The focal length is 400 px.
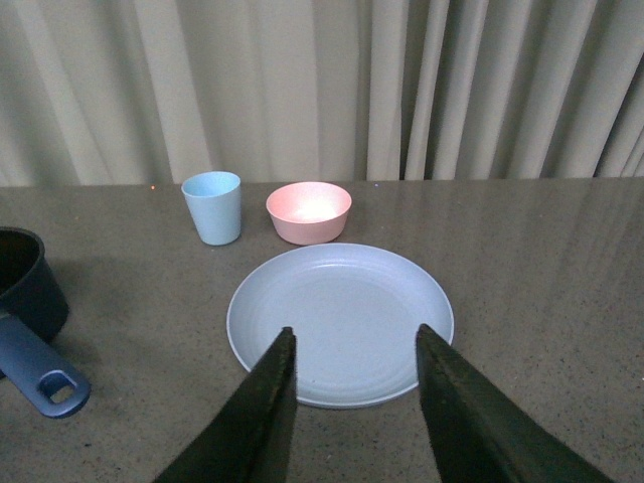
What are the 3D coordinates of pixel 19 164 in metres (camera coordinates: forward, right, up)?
(0.713, -0.544, 0.147)

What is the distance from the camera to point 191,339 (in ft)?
1.350

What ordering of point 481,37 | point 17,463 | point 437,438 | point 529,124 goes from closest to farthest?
point 437,438 < point 17,463 < point 481,37 < point 529,124

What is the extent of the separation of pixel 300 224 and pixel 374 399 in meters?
0.257

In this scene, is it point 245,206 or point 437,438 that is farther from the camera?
point 245,206

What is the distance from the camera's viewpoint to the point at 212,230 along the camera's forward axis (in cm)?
53.6

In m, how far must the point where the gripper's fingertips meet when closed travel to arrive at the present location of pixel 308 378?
0.279

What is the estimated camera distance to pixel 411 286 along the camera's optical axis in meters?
0.449

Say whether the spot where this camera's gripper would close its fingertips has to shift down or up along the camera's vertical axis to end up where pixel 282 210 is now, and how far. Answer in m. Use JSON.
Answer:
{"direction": "up", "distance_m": 0.074}

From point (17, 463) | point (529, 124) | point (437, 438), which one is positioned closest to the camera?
point (437, 438)

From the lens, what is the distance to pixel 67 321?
43.6cm

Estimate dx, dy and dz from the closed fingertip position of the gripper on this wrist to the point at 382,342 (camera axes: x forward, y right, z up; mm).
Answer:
(293, 51, -72)

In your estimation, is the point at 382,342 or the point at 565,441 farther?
the point at 382,342

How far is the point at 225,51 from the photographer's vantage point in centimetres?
62.1

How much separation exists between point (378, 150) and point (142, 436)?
0.547m

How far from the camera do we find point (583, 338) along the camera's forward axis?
0.405 meters

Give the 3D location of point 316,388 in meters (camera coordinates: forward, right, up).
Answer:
(0.351, -0.005, -0.125)

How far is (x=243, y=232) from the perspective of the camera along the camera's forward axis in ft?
1.911

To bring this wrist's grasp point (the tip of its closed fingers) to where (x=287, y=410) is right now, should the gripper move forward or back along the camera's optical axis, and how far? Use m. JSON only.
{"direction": "back", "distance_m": 0.018}

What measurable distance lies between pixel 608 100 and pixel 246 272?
62.3cm

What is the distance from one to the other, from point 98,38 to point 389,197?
50.4 centimetres

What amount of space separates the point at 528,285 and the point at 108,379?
1.529ft

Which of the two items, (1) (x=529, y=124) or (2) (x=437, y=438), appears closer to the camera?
(2) (x=437, y=438)

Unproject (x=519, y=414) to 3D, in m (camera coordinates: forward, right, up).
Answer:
(0.069, 0.034, -0.029)

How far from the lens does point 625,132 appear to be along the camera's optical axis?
665 mm

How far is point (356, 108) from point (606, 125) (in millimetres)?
413

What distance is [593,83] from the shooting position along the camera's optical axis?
2.082 ft
